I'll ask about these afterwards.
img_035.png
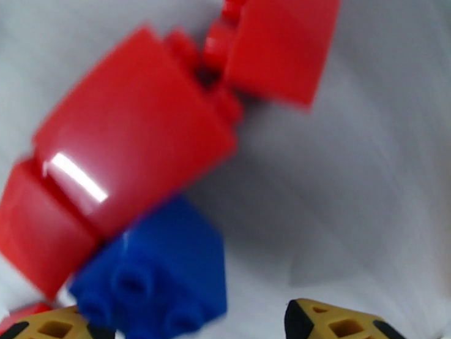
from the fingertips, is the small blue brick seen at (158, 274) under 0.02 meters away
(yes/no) no
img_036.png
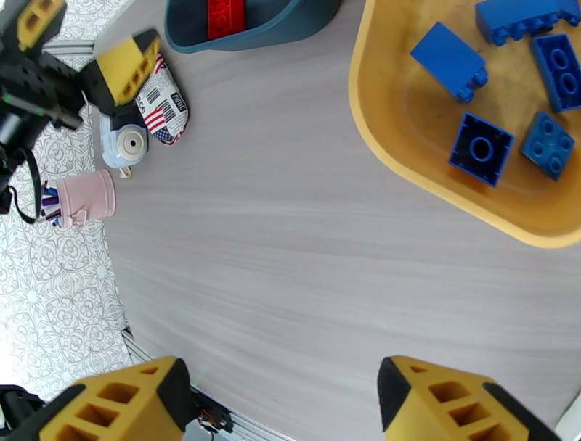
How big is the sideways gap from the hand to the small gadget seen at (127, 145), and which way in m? 0.216 meters left
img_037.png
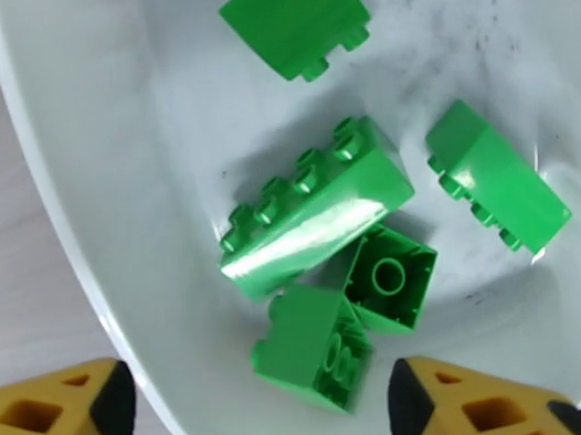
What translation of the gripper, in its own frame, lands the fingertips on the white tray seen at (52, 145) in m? 0.056 meters left, then 0.038 meters up, then 0.037 meters forward
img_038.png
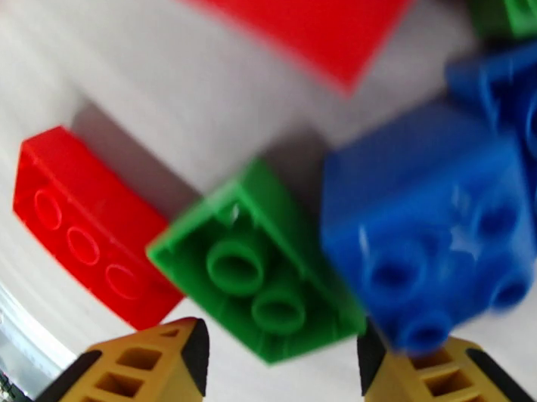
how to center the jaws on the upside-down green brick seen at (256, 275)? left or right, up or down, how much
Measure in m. 0.009 meters left, then 0.034 meters up
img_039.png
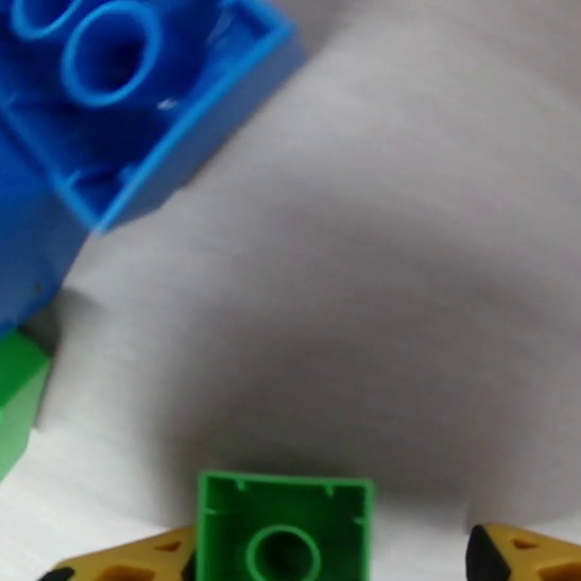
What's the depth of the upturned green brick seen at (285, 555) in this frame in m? approximately 0.076 meters
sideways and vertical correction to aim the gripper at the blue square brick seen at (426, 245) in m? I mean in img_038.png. 0.016 meters right, then 0.058 meters up
